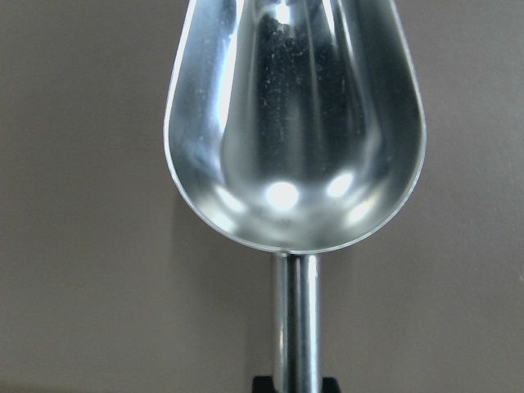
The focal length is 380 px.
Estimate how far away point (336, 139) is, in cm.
14.5
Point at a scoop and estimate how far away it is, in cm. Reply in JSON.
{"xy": [295, 128], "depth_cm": 14.7}
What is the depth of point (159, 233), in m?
0.212
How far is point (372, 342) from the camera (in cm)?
20.5
